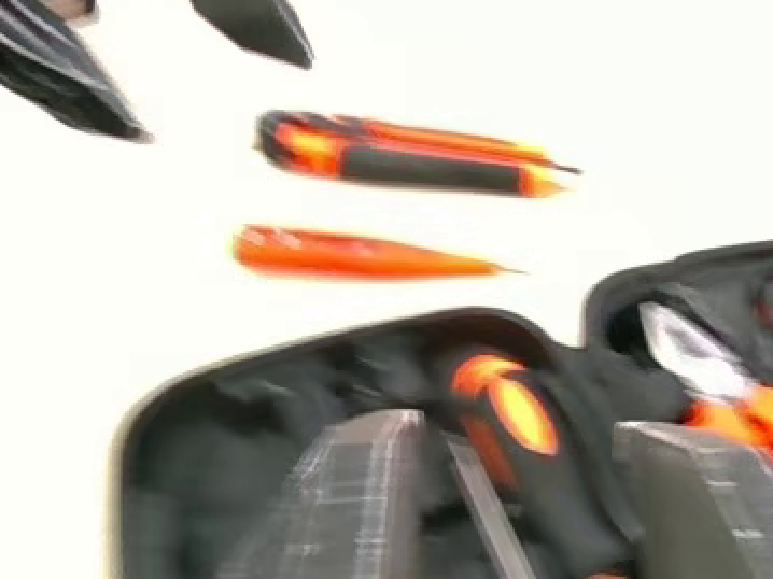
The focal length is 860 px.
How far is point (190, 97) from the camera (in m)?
0.42
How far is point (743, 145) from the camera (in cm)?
41.2
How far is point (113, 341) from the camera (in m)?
0.30
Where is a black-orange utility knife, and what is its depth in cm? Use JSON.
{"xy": [401, 149], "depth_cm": 37.3}
